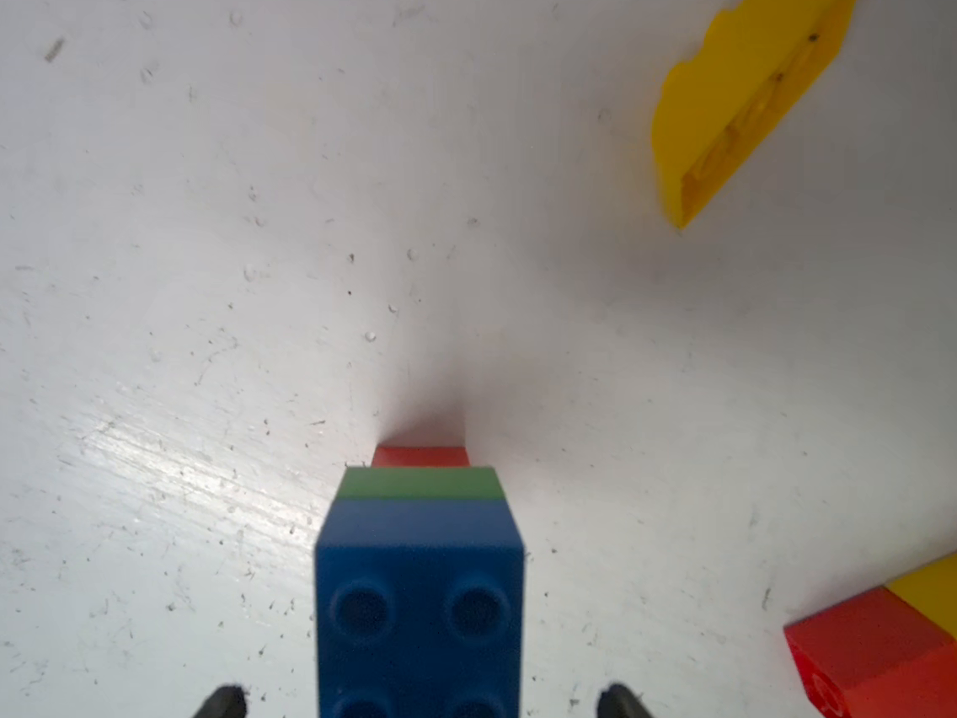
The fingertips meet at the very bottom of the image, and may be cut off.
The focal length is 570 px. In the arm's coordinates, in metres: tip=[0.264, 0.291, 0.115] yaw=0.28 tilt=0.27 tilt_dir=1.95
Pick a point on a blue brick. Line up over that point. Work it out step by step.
Blue brick: pixel (420, 576)
Going straight down, the gripper lands at: (425, 716)
Offset right in the picture ≈ -0.001 m
Offset up in the picture ≈ 0.027 m
Picture right, in the arm's axes = (cos(yaw), sin(yaw)) = (cos(0.28), sin(0.28)) = (0.961, 0.276)
Picture up, in the arm's axes = (-sin(yaw), cos(yaw)) = (-0.276, 0.961)
Move = offset right · picture right + offset up · picture up = -0.001 · (0.961, 0.276) + 0.027 · (-0.276, 0.961) = (-0.008, 0.026) m
Target = tip + move = (0.264, 0.291) + (-0.008, 0.026) = (0.256, 0.317) m
Distance to move = √((-0.008)² + 0.026²) = 0.027 m
Already lined up (within 0.02 m)? 0.027 ≥ 0.02, so no
